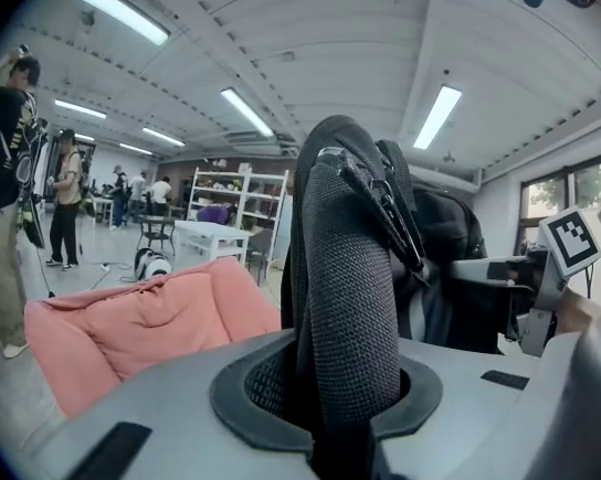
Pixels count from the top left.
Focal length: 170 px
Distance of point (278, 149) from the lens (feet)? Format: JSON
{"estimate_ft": 12.1}
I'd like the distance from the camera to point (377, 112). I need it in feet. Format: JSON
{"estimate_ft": 6.4}
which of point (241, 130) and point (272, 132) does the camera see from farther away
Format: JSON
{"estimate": "point (241, 130)"}
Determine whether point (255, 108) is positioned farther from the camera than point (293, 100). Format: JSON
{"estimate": true}
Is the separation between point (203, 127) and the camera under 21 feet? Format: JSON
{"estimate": true}
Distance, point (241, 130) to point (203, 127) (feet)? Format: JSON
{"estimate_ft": 3.8}
